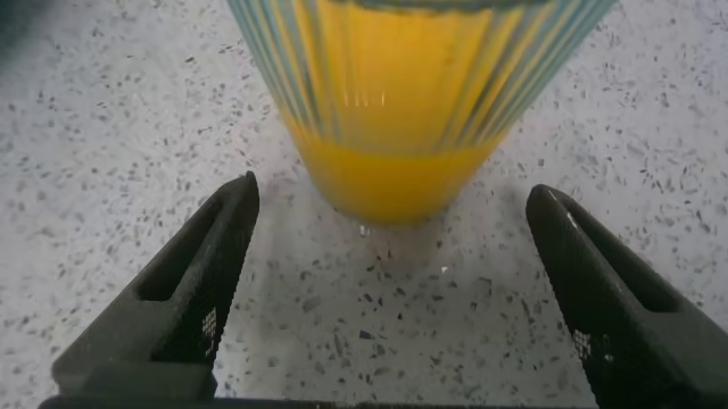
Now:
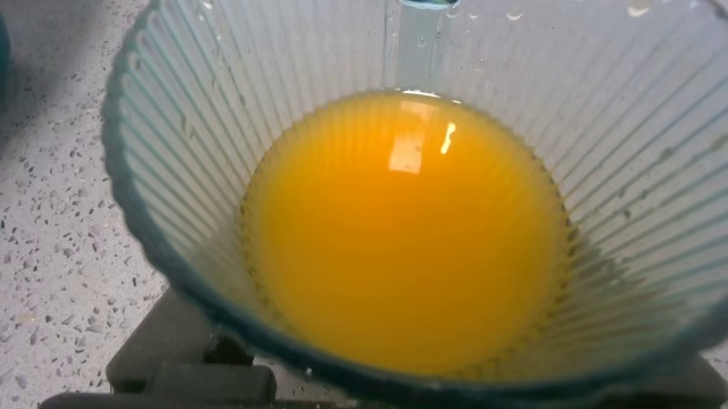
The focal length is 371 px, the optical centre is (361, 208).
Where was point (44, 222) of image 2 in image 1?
[78, 93]
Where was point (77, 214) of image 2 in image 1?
[107, 86]
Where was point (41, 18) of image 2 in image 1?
out of view
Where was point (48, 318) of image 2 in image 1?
[94, 170]
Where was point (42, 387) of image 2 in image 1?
[99, 221]
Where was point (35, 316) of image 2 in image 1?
[83, 168]
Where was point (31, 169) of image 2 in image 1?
[58, 47]
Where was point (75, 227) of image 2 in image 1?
[107, 97]
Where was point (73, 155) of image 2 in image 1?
[95, 34]
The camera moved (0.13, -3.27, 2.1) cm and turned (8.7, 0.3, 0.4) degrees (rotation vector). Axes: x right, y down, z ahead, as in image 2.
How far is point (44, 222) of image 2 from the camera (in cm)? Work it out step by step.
Same point in image 1: (78, 93)
Lens distortion: small
With the camera's turn undone = (78, 93) rotated by (-8.7, -0.3, -0.4) degrees = (84, 154)
Shift in y = 154 - 222 = -68 px
Pixels from centre = 154 - 208 = -54 px
Depth = (focal length · move down - pixels from centre · move ahead) / shift = (371 · (-3.27) - (-54) · 2.1) / (-68) = (-1213.17 - (-113.4)) / (-68) = -1099.77 / (-68) = 16.2 cm
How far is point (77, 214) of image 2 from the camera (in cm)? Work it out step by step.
Same point in image 1: (107, 86)
Lens distortion: small
With the camera's turn undone = (107, 86) rotated by (-8.7, -0.3, -0.4) degrees = (113, 147)
Shift in y = 147 - 214 = -67 px
Pixels from centre = 147 - 208 = -61 px
Depth = (focal length · move down - pixels from centre · move ahead) / shift = (371 · (-3.27) - (-61) · 2.1) / (-67) = (-1213.17 - (-128.1)) / (-67) = -1085.07 / (-67) = 16.2 cm
